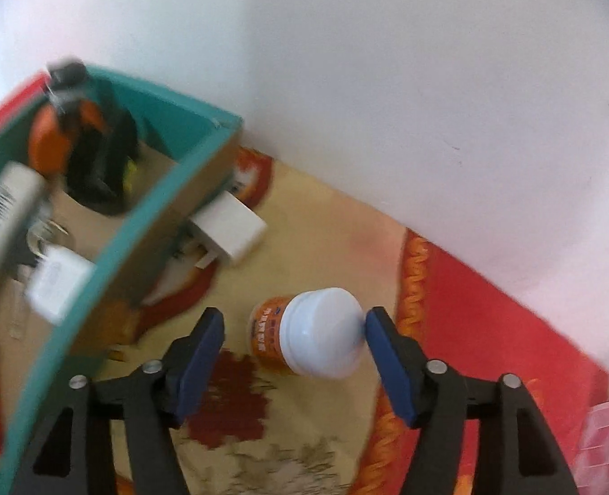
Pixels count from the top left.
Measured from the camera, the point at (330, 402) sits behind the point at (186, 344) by 45 mm.
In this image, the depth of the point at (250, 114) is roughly 201 mm.
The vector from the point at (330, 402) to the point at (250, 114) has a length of 211 mm.
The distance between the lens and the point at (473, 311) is 179 mm.
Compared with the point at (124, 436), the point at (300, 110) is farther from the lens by 96 mm.
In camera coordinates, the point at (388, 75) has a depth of 141 mm.
